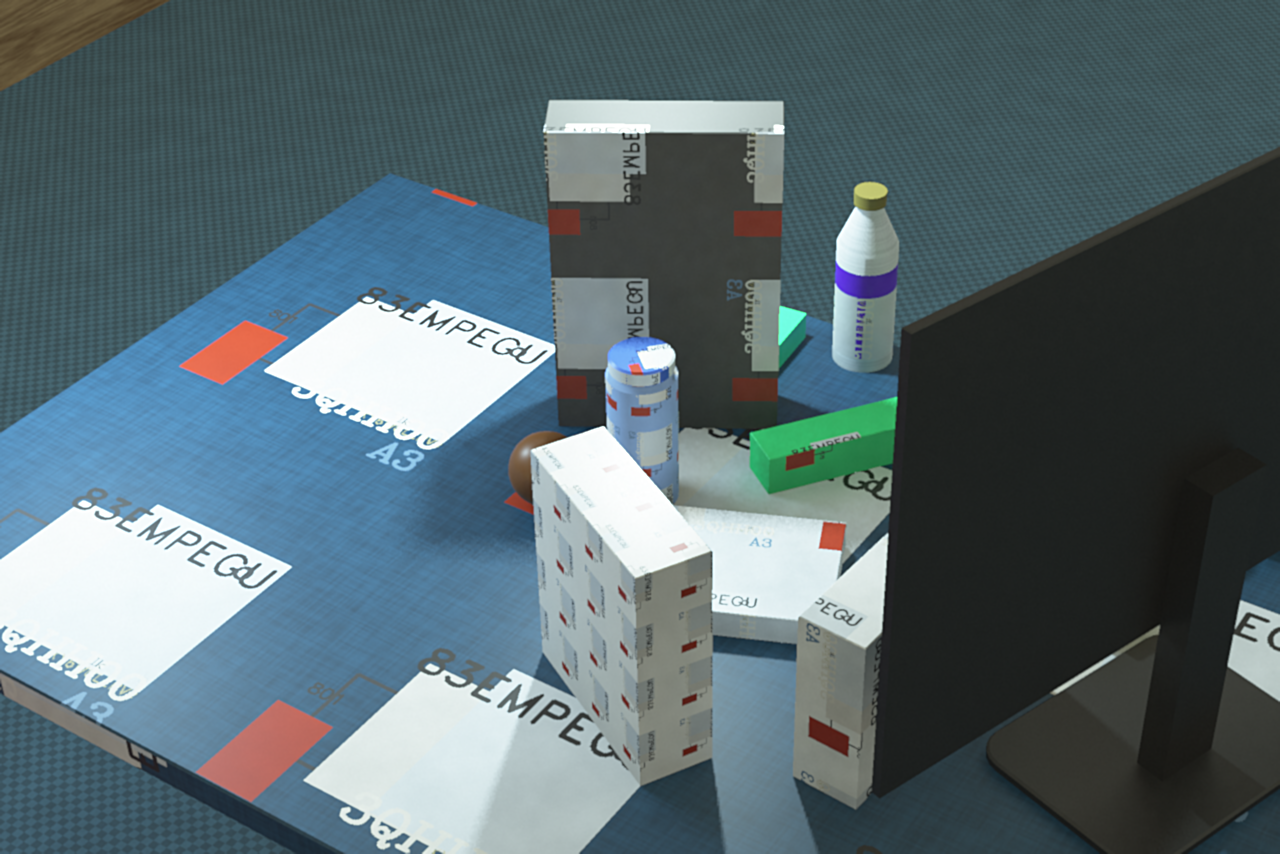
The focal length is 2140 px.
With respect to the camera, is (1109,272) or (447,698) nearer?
(1109,272)

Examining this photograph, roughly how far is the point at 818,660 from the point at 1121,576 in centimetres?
22.2

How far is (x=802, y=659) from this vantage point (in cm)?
154.2

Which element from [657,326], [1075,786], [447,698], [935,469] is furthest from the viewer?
[657,326]

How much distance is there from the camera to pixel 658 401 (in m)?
1.796

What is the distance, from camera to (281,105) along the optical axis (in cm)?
402.6

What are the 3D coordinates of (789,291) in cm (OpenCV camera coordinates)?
(24.3, -22.0, 347.9)

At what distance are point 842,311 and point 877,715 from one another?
0.714m

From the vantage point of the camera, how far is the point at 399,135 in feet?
12.875

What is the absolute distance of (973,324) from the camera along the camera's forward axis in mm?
1214

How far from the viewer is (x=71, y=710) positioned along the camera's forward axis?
5.548 feet

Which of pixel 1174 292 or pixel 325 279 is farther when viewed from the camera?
pixel 325 279

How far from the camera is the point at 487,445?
1.959 meters

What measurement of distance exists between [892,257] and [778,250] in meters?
0.164

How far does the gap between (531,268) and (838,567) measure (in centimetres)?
58.1

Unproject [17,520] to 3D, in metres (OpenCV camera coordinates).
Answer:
(-0.547, 0.082, 1.883)

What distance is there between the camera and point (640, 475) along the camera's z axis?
5.194 ft
